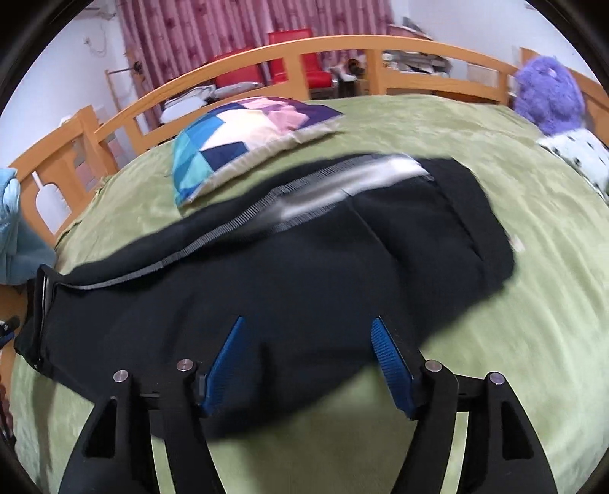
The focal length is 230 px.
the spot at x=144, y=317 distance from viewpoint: 20.5 centimeters
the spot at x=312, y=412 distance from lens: 14.0 centimeters
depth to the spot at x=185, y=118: 65.7 centimeters
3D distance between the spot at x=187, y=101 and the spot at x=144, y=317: 179.2 centimeters
